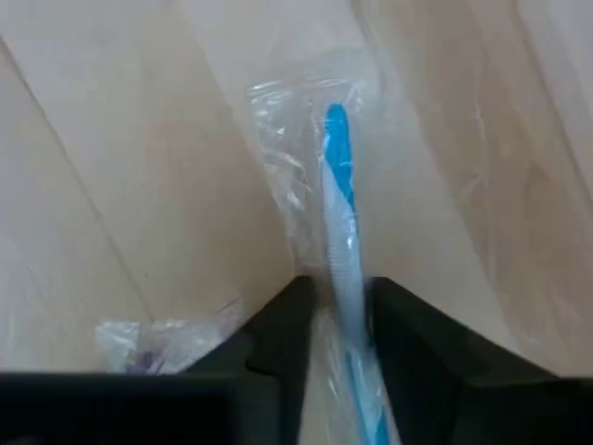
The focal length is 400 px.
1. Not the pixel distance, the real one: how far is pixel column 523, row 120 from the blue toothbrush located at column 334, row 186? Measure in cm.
5.0 cm
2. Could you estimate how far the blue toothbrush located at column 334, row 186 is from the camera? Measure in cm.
9.2 cm
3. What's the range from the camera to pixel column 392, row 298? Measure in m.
0.090 m
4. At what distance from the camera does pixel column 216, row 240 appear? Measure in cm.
9.7 cm
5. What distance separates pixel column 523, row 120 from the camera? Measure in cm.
9.6 cm
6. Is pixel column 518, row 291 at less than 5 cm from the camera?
no
